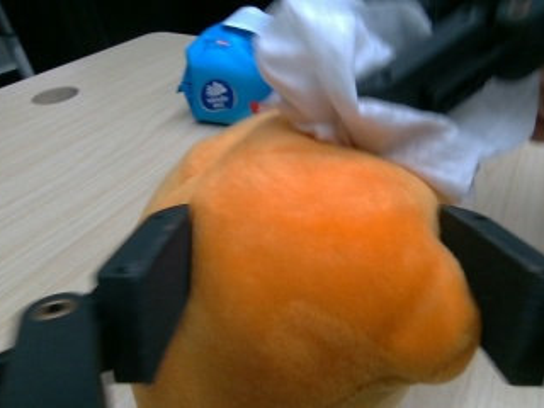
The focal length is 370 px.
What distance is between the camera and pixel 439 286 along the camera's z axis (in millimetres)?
72

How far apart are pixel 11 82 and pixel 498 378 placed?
2209 millimetres

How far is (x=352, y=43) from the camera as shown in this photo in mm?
84

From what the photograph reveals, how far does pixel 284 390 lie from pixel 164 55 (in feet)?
1.745

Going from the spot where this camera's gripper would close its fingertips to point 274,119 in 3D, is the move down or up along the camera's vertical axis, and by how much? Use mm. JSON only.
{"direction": "up", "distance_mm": 29}

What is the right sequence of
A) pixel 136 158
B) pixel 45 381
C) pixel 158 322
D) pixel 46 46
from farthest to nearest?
pixel 46 46 > pixel 136 158 > pixel 158 322 > pixel 45 381

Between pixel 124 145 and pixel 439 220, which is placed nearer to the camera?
pixel 439 220

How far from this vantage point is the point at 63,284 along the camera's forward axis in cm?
21.3

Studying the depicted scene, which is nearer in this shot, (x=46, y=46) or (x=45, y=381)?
(x=45, y=381)

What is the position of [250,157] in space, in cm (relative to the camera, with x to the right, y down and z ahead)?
(-0.5, -1.1, 8.7)

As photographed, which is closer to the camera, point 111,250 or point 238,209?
point 238,209

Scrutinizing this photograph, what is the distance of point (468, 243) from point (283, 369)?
46 mm

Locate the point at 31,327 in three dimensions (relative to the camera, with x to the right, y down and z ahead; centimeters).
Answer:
(-3.7, 1.9, 5.7)

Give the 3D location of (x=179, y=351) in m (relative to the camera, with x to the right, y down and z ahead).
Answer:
(-0.020, 0.032, 0.080)

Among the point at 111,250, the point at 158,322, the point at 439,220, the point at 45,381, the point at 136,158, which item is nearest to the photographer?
the point at 45,381

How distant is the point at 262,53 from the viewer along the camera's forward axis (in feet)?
0.285

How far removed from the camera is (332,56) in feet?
0.270

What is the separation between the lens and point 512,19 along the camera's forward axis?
86 mm

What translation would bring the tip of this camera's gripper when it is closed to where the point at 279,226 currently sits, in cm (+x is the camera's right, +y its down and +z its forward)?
(-1.1, -0.3, -3.7)

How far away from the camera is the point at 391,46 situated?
9.5 cm

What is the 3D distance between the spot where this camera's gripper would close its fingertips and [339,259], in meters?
0.042

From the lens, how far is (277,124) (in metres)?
0.094

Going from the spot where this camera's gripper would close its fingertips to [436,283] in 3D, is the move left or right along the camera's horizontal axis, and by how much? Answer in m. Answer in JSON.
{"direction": "right", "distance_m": 0.020}

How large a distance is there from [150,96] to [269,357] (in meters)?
0.397

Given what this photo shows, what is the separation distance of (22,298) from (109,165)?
0.427 feet

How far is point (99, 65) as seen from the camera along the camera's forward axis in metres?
0.503

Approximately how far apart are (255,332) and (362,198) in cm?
3.5
